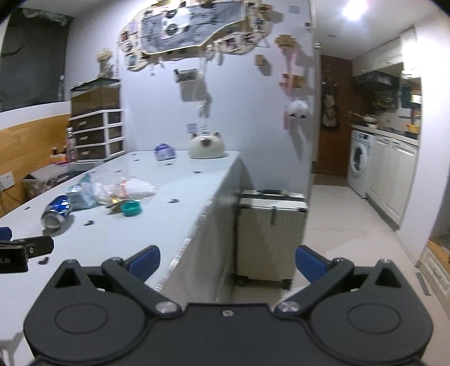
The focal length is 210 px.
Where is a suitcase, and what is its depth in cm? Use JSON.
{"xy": [272, 218], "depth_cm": 97.6}
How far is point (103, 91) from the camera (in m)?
0.91
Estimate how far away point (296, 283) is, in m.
1.17
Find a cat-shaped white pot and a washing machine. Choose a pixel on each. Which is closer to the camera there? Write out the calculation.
Cat-shaped white pot: pixel (205, 146), depth ≈ 92.8 cm
Washing machine: pixel (361, 141), depth ≈ 227.0 cm
Comparison: 92.8 < 227.0
Closer to the camera: cat-shaped white pot
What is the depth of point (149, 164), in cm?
89.3
